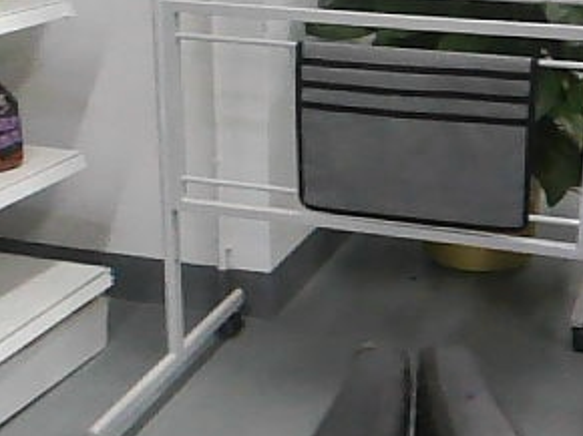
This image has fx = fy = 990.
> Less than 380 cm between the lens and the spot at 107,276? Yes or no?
yes
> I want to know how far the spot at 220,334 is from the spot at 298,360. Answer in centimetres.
about 19.1 cm
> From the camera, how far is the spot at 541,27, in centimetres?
about 143.6 cm
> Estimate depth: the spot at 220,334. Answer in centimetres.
about 204.4 cm
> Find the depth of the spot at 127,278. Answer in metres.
about 2.192 m
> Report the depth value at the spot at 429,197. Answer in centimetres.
about 160.0 cm
